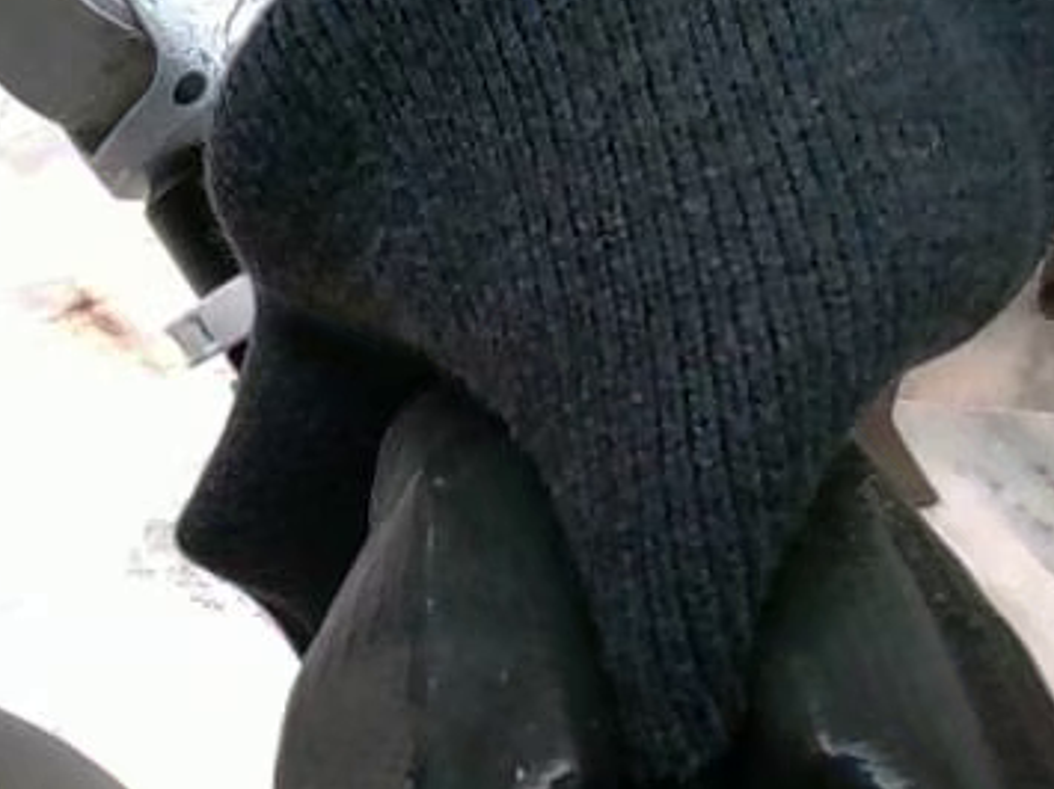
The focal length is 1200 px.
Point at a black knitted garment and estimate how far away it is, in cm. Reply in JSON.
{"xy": [657, 134], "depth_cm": 6.2}
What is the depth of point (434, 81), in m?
0.07
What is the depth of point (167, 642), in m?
0.98
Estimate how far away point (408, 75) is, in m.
0.07
